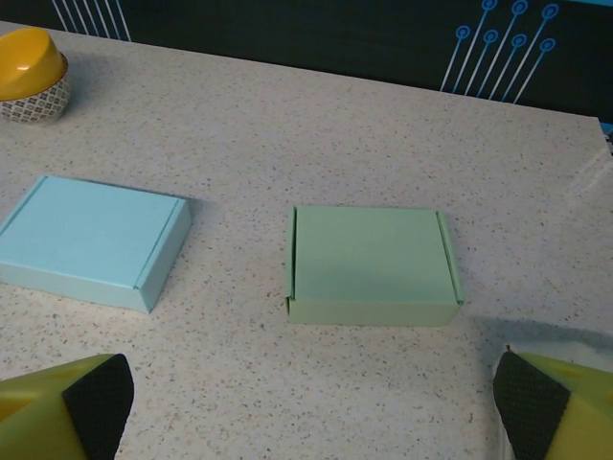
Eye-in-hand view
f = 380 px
Looking at this photo, would you say point (250, 390) is nearer to the camera than point (461, 177)?
Answer:
yes
how far away is point (180, 121) from the camera in this shot
Answer:
19.5 inches from the camera.
does point (92, 20) sit further than 12 inches away from the lens
Answer:
yes
How much farther away does point (162, 187) sit than point (258, 338)?
Answer:
Roughly 3.7 inches farther from the camera.
Where along the depth axis is point (314, 365), counting from the camera?
Answer:
I'd say 12.8 inches.
what's the real distance point (180, 121) to point (258, 338)
Answer:
Roughly 12.5 inches.
